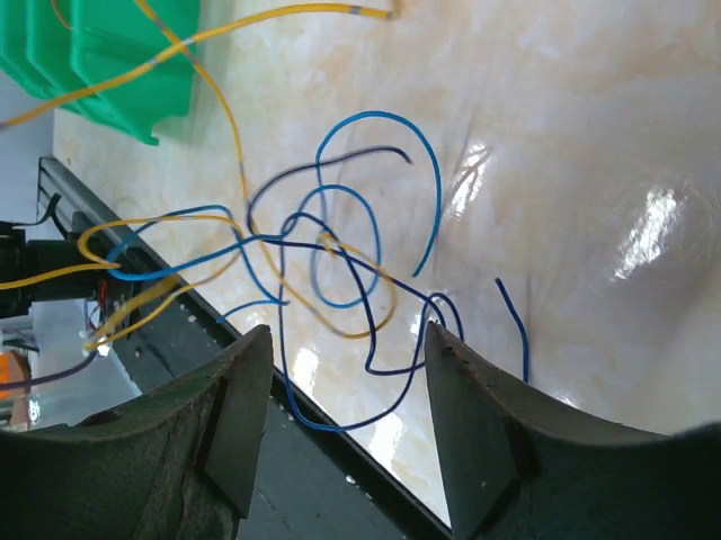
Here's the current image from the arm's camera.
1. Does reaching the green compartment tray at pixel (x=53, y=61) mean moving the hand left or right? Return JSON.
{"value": "left"}
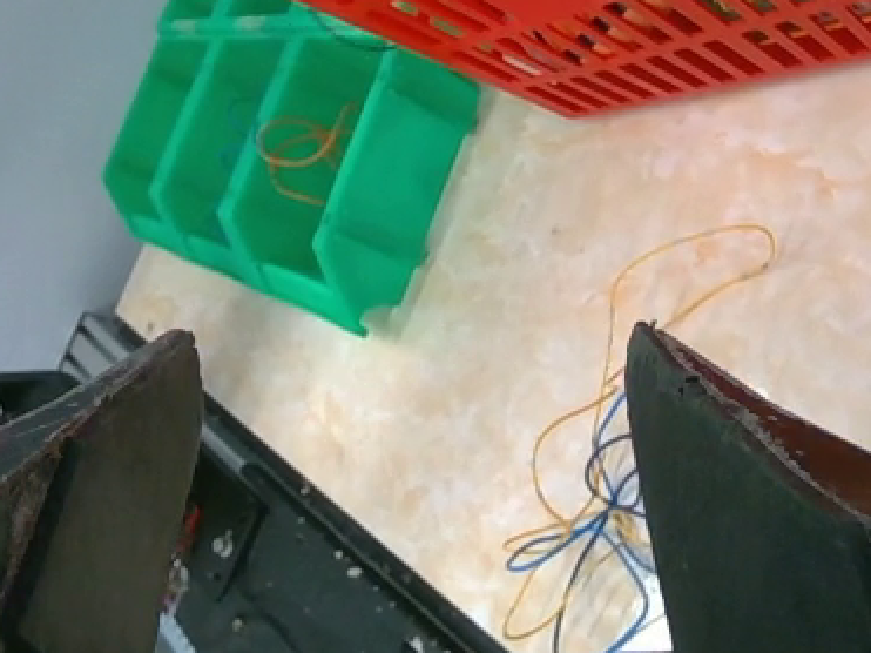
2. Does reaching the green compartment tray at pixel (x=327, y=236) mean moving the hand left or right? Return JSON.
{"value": "left"}
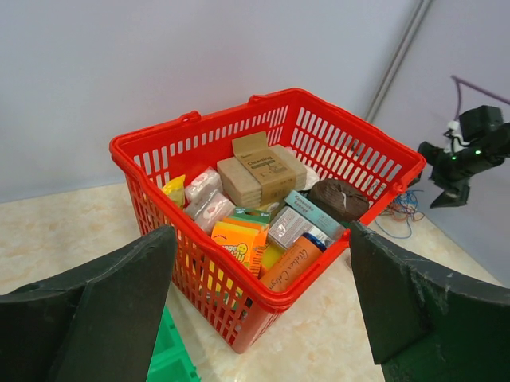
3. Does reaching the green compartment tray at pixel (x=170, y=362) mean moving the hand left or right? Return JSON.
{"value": "left"}
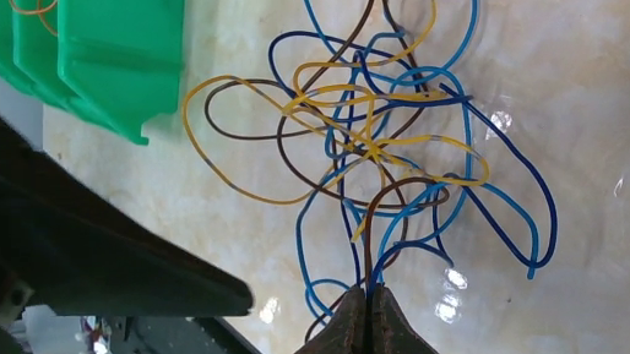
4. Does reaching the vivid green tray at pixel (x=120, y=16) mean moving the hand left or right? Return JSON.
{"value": "left"}
